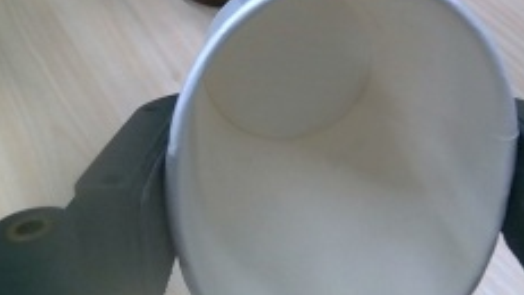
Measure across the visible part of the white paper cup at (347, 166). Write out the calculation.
Physical span ~ 6.1 cm
Edge pixels: (166, 166), (511, 166)
Apparent span = 511 - 166 = 345 px
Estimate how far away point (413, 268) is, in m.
0.10
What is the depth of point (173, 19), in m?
0.32
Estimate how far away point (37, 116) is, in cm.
31.1
